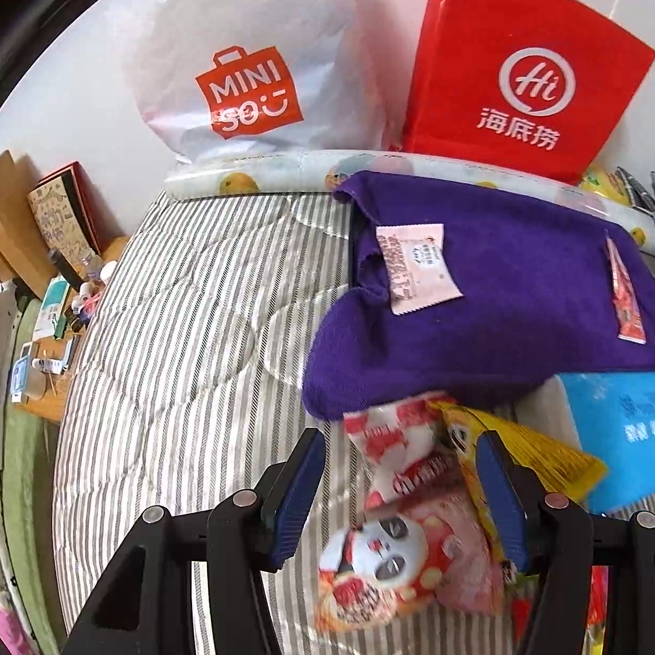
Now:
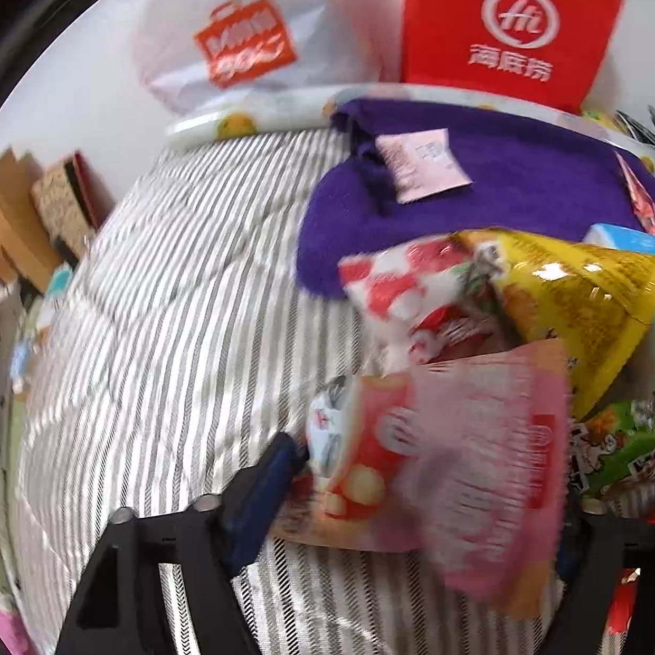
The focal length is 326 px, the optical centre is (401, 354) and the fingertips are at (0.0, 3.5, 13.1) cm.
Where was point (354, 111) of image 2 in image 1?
[357, 190]
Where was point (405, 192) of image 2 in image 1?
[400, 302]
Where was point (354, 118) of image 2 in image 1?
[356, 199]
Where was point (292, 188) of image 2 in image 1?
[295, 278]
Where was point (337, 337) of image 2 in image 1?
[337, 452]
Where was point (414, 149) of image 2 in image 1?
[411, 251]
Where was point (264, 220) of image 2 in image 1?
[270, 318]
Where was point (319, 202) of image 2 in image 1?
[324, 339]
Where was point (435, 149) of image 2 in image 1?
[431, 251]
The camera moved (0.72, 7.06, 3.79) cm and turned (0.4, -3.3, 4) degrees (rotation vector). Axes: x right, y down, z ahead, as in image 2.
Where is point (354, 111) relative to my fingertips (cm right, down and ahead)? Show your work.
Match in image 1: (357, 190)
Lens distortion: too large to triangulate
Depth ≈ 21.3 cm
Right of the camera ≈ -3.9 cm
Down from the camera ≈ -20.1 cm
From the fingertips = (right, down, depth) - fingertips = (-3.9, -20.1, 21.3) - (0.0, 3.5, 13.1) = (-3.9, -23.6, 8.2) cm
Between the fingers? no
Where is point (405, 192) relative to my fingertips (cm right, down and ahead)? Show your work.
Match in image 1: (400, 302)
Lens distortion: too large to triangulate
Depth ≈ 19.5 cm
Right of the camera ≈ 0.3 cm
Down from the camera ≈ -10.6 cm
From the fingertips = (right, down, depth) - fingertips = (0.3, -10.6, 19.5) - (0.0, 3.5, 13.1) = (0.3, -14.1, 6.4) cm
Between the fingers? no
